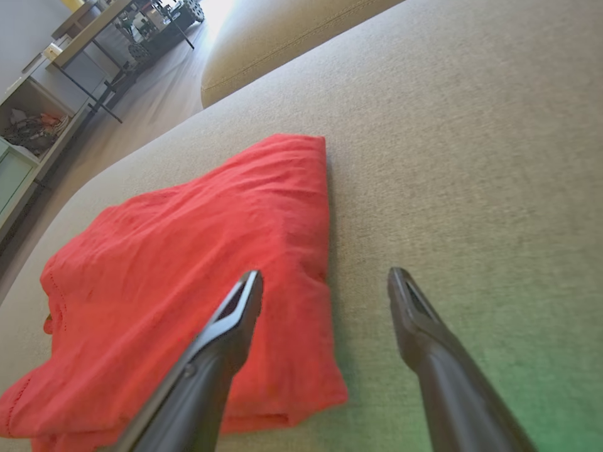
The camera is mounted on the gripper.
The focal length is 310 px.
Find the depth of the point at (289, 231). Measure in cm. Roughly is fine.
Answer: 13
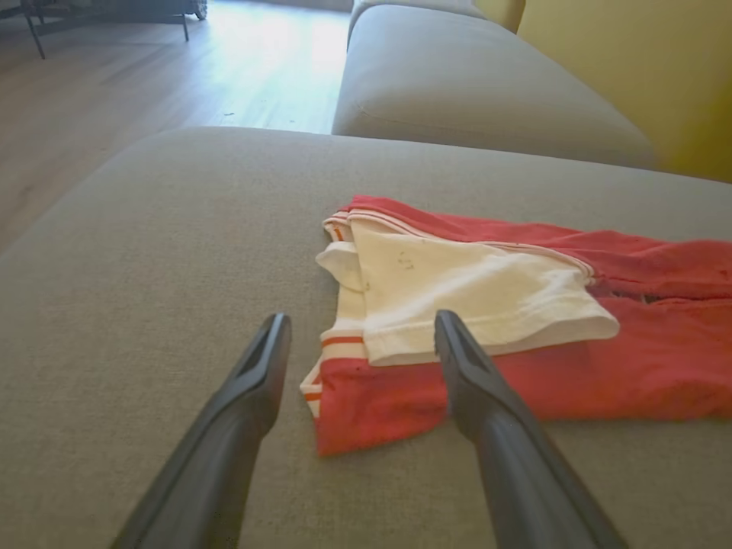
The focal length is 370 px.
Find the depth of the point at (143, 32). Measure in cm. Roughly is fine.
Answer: 210
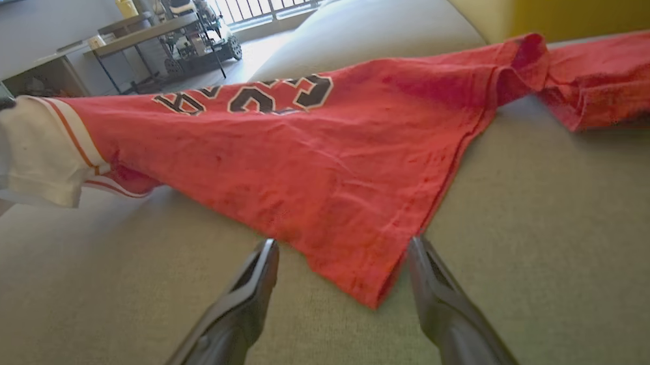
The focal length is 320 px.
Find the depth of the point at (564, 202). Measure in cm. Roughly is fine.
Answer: 19
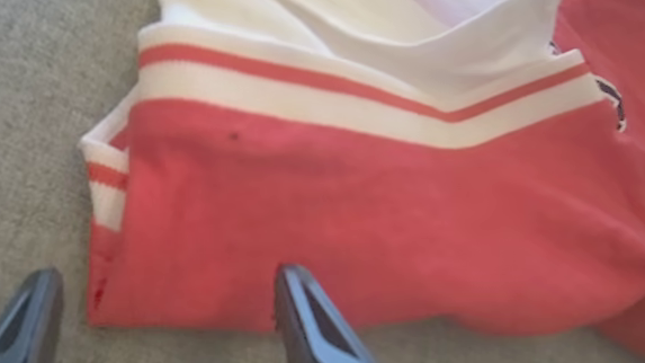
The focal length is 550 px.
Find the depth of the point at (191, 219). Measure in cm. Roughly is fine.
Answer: 11
